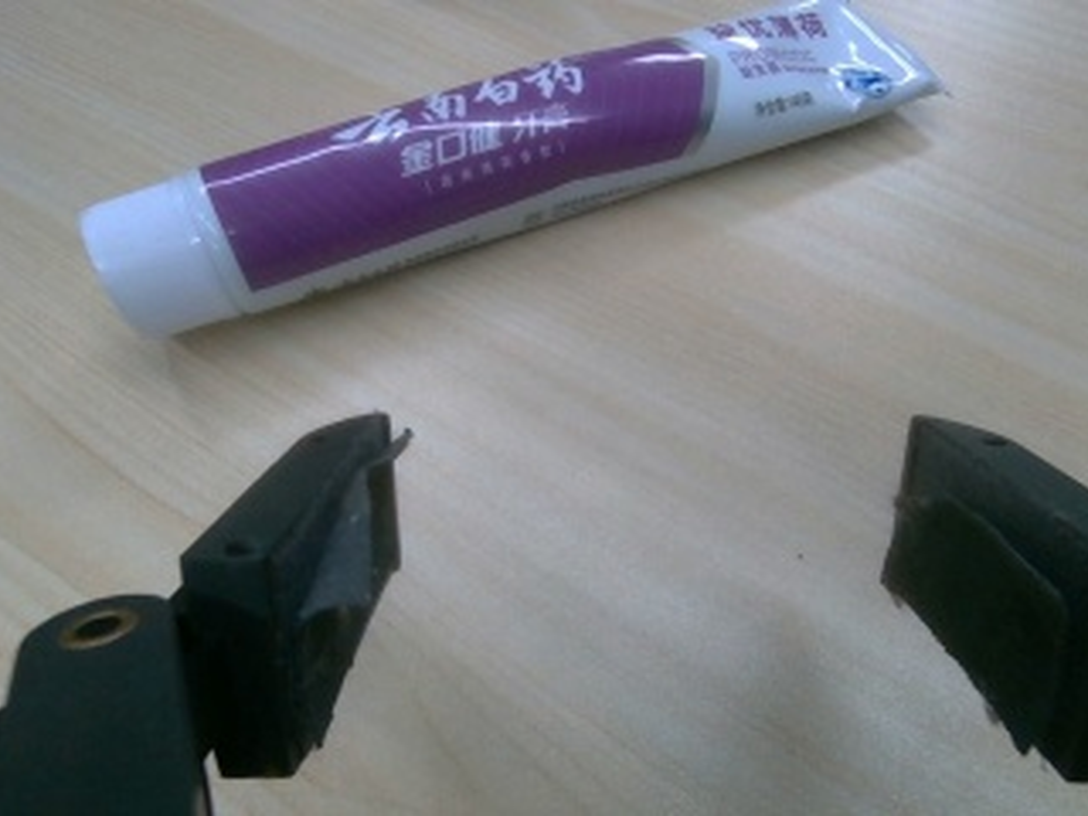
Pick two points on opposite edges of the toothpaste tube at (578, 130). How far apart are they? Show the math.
Real size ≈ 18.3 cm
Endpoints: (104, 278), (880, 37)
Size in the image = sqrt((880 - 104)^2 + (278 - 37)^2) = 813 px
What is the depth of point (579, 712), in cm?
12.3
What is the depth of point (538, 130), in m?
0.153
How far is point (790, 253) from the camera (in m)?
0.172
